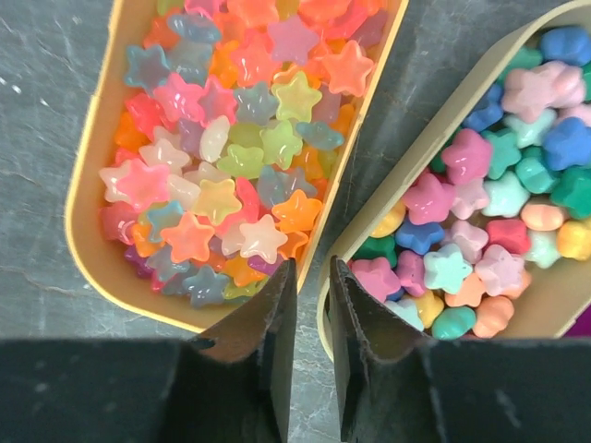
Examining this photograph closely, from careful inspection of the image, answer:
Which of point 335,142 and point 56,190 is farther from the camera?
point 56,190

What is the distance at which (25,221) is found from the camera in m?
0.213

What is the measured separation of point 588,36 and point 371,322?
0.166m

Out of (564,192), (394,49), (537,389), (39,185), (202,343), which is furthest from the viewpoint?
(39,185)

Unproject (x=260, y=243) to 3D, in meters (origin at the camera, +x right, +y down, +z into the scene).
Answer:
(-0.015, 0.010, 0.177)

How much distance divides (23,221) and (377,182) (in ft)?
0.604

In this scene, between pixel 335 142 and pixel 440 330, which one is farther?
pixel 440 330

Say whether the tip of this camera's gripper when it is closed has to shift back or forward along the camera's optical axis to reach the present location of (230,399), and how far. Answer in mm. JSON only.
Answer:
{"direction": "back", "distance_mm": 99}

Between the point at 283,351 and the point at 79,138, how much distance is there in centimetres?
16.1

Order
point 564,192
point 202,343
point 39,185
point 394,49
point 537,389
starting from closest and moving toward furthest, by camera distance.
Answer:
point 537,389 < point 202,343 < point 564,192 < point 394,49 < point 39,185

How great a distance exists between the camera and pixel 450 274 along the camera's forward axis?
180mm

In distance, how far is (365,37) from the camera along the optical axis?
165 millimetres

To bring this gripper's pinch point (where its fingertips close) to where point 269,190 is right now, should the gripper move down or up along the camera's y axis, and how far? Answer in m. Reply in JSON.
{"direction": "up", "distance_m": 0.031}

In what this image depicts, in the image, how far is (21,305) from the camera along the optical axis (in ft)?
0.735

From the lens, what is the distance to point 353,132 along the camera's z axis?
0.516ft

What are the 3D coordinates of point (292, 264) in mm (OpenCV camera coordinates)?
(-1, 15, 141)

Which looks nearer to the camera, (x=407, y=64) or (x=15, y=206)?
(x=407, y=64)

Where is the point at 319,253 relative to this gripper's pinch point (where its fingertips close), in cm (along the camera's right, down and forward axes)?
(0.6, 0.0, 6.1)

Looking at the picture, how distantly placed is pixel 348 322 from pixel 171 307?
0.117 m

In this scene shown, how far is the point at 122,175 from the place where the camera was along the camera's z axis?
174 millimetres

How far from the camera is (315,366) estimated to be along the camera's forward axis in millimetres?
227

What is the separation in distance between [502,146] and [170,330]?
7.68 inches

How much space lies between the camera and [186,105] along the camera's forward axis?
0.174m

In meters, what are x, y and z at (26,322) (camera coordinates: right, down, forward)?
(-0.148, 0.056, 0.226)

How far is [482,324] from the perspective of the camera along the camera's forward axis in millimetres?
195

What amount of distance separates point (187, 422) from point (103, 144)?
0.155 metres

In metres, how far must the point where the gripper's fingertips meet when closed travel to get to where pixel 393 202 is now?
0.042
